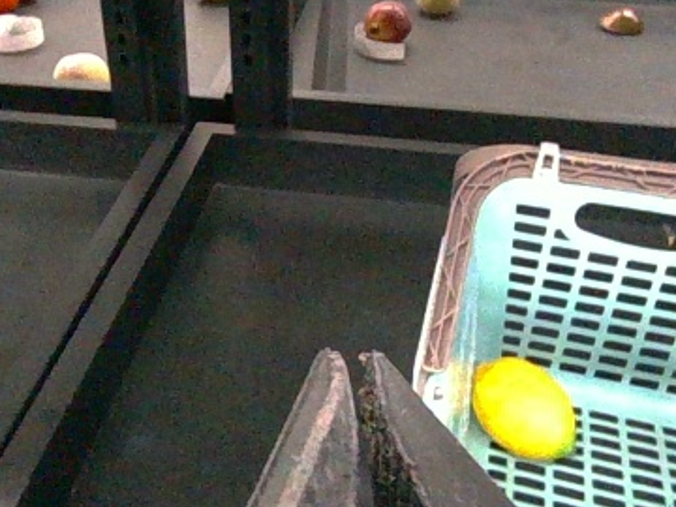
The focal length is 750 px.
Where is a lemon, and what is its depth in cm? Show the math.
Location: (524, 408)
Edges: (524, 359), (524, 457)
Span in the image = 457 − 359 = 98 px
Physical span ≈ 6.9 cm
Distance from the camera = focal length × physical span ÷ span in the image = 750 × 6.9 ÷ 98 = 52.8 cm
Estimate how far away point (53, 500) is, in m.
0.51
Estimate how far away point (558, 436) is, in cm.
52.6
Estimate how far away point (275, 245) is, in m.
0.79
